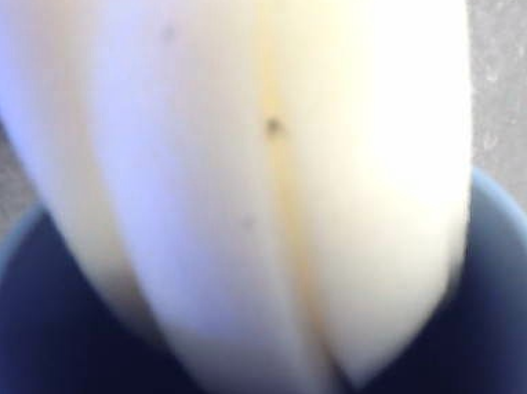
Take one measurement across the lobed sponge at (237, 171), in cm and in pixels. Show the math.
Physical size ≈ 5.7 cm
Edge pixels: (28, 171), (469, 171)
Apparent size = 469 - 28 = 441 px
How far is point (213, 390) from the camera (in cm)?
9.9
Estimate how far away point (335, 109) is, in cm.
6.5
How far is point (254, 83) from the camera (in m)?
0.062
